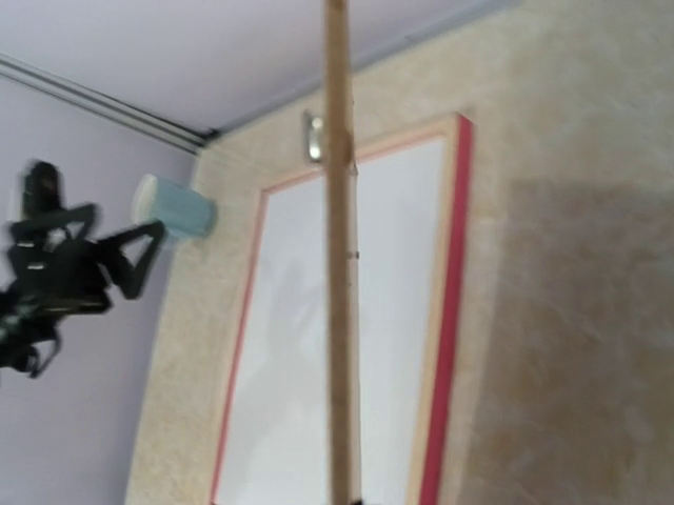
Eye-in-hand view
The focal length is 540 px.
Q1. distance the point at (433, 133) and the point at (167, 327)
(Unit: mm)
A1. I'd say 591 mm.

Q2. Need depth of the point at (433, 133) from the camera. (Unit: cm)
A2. Maybe 51.1 cm.

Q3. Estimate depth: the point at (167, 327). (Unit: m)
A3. Depth: 0.892 m.

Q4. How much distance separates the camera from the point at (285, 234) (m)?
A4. 0.676 m or so.

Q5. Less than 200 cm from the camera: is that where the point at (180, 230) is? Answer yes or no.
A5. yes

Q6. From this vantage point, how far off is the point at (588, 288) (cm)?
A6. 35.5 cm.

